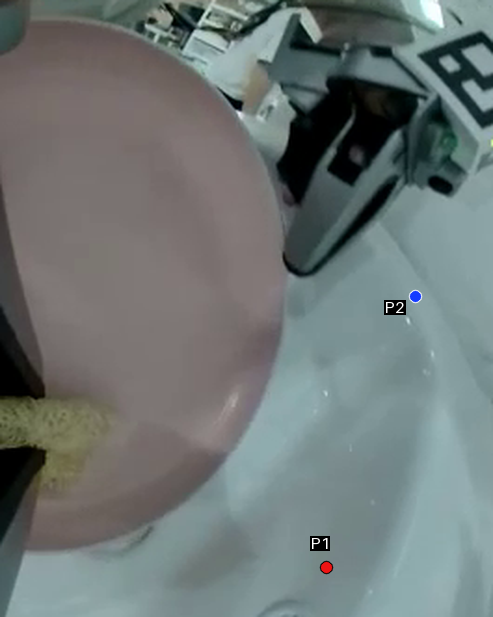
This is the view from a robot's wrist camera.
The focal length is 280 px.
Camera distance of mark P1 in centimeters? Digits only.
8.7

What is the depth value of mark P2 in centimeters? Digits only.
28.6

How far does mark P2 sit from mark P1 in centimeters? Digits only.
26.7

